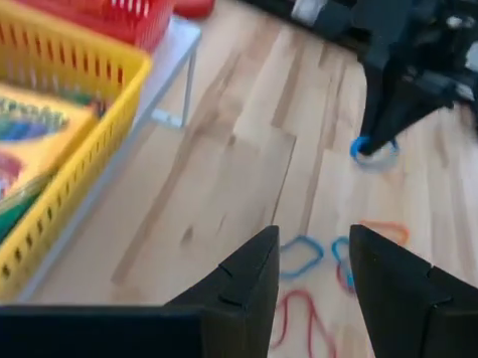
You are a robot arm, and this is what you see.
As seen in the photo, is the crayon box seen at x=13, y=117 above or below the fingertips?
above
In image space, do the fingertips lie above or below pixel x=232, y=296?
above
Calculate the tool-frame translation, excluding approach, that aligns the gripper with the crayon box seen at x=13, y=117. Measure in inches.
6.0 in left / 1.1 in up
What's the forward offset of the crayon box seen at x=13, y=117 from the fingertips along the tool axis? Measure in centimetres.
7.2 cm
